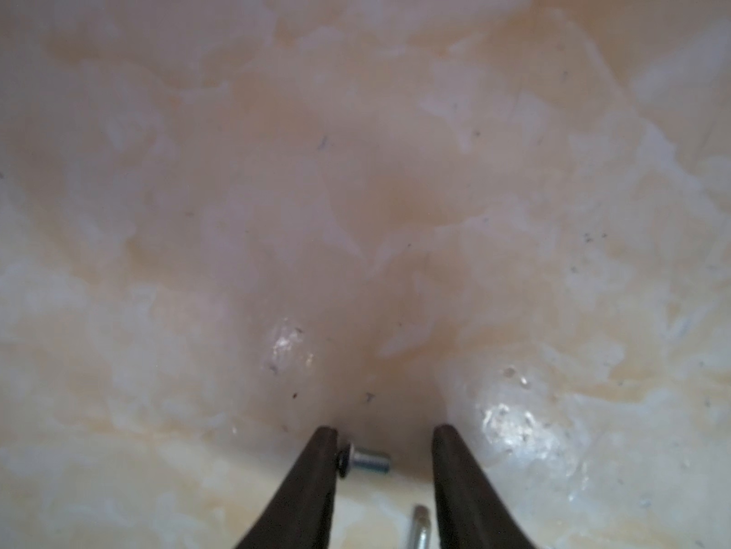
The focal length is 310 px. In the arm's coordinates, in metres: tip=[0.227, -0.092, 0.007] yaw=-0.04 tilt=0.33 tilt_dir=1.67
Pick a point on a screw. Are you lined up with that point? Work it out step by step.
Screw: at (356, 458)
Where the gripper would land: (381, 437)
Offset right in the image ≈ -0.008 m
Offset up in the image ≈ -0.007 m
Image right, in the arm's axes = (cos(yaw), sin(yaw)) = (cos(-0.04), sin(-0.04)) = (0.999, -0.040)
Image up, in the arm's axes = (-sin(yaw), cos(yaw)) = (0.040, 0.999)
Move = offset right * image right + offset up * image up = -0.008 * (0.999, -0.040) + (-0.007) * (0.040, 0.999) = (-0.008, -0.007) m
Target = tip + move = (0.227, -0.092) + (-0.008, -0.007) = (0.219, -0.099) m
Length of the move = sqrt((-0.008)^2 + (-0.007)^2) = 0.011 m
Lined up (within 0.02 m)? 0.011 < 0.02, so yes
